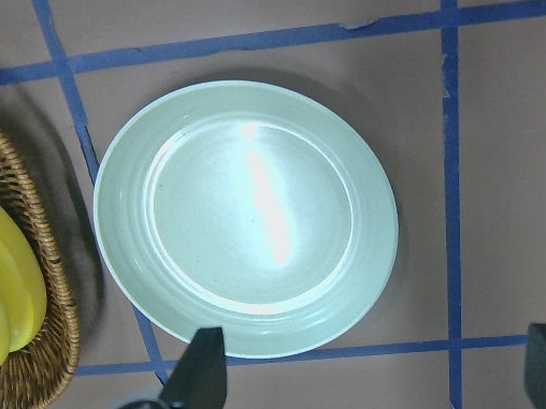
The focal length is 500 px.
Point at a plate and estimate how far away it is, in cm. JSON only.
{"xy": [245, 212], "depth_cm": 34.1}
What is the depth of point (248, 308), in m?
0.369
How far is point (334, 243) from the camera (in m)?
0.347
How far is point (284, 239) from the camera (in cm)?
34.8
